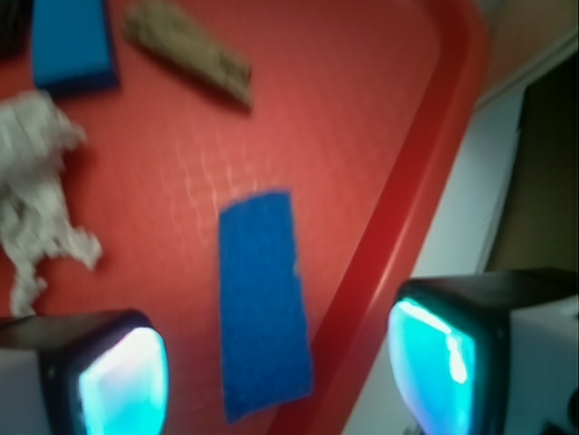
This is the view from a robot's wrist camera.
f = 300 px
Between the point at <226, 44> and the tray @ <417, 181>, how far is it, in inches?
Estimated: 4.1 inches.
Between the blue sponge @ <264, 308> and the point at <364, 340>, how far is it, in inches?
Estimated: 1.6 inches.
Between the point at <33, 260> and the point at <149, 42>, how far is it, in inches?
Estimated: 3.9 inches.
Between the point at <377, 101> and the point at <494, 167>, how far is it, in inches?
Estimated: 2.8 inches.
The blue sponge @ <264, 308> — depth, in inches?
About 4.0 inches from the camera.
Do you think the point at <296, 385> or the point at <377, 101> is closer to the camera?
The nearer one is the point at <296, 385>.
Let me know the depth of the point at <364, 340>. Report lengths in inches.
Close to 4.4 inches.
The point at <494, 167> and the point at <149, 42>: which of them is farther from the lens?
I'd go with the point at <494, 167>.
